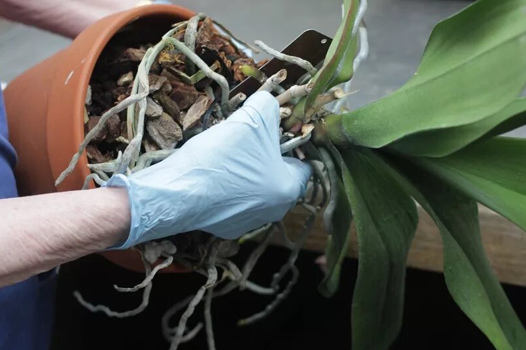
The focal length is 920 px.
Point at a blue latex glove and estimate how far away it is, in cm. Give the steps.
Position in the image: (217, 179)
Edge pixels: (119, 246), (297, 159)
Apparent size = √((297 − 119)² + (246 − 159)²) = 198 px
Physical size ≈ 14.8 cm
Distance from the camera = focal length × physical size / apparent size = 920 × 14.8 / 198 = 68.8 cm
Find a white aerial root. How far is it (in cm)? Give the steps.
Position in the image: (120, 314)
Edge pixels: (89, 310), (152, 286)
Apparent size = √((152 − 89)² + (310 − 286)²) = 67 px
Physical size ≈ 5.6 cm
Distance from the camera = focal length × physical size / apparent size = 920 × 5.6 / 67 = 76.9 cm
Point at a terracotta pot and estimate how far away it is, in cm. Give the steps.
Position in the image: (63, 104)
Edge pixels: (32, 193), (117, 12)
Apparent size = √((117 − 32)² + (193 − 12)²) = 200 px
Physical size ≈ 16.2 cm
Distance from the camera = focal length × physical size / apparent size = 920 × 16.2 / 200 = 74.5 cm
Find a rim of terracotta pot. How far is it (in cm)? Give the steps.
Position in the image: (76, 118)
Edge pixels: (103, 254), (107, 16)
Apparent size = √((107 − 103)² + (254 − 16)²) = 238 px
Physical size ≈ 18.5 cm
Distance from the camera = focal length × physical size / apparent size = 920 × 18.5 / 238 = 71.5 cm
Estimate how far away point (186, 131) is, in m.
0.730
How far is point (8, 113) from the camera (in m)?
0.818
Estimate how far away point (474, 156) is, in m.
0.680
